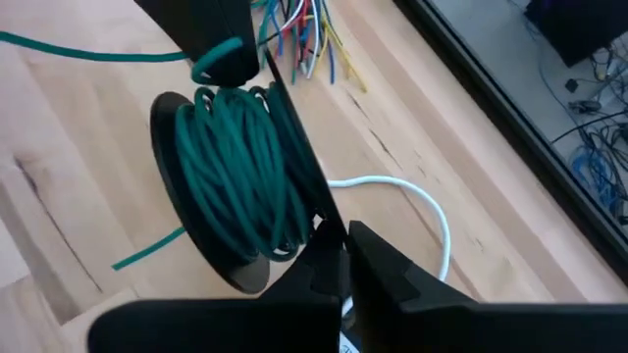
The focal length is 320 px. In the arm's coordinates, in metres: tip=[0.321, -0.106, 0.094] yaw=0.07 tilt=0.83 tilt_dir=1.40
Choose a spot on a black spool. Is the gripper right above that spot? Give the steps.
Black spool: at (245, 275)
Where the gripper would land: (290, 274)
Error right in the image ≈ -0.032 m
Error up in the image ≈ -0.015 m
Image right, in the arm's axes = (cos(yaw), sin(yaw)) = (cos(0.07), sin(0.07)) = (0.998, 0.070)
Image up, in the arm's axes = (-sin(yaw), cos(yaw)) = (-0.070, 0.998)
Move = error right × image right + error up × image up = -0.032 × (0.998, 0.070) + (-0.015) × (-0.070, 0.998) = (-0.031, -0.017) m
Target = tip + move = (0.321, -0.106) + (-0.031, -0.017) = (0.290, -0.123) m
Distance to move = √((-0.031)² + (-0.017)²) = 0.035 m
Lined up (within 0.02 m)? 0.035 ≥ 0.02, so no
